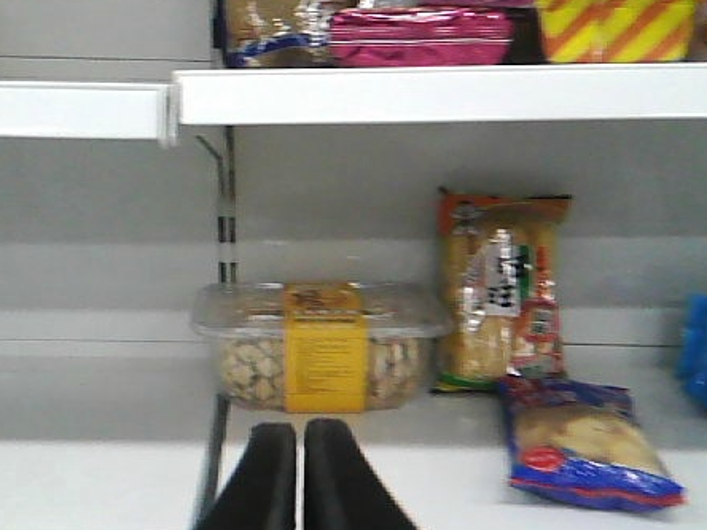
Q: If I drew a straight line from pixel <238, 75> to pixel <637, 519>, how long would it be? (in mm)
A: 417 mm
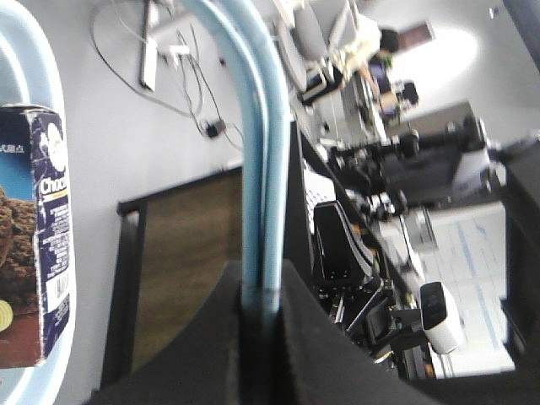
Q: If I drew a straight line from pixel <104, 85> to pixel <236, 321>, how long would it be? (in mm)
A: 1583 mm
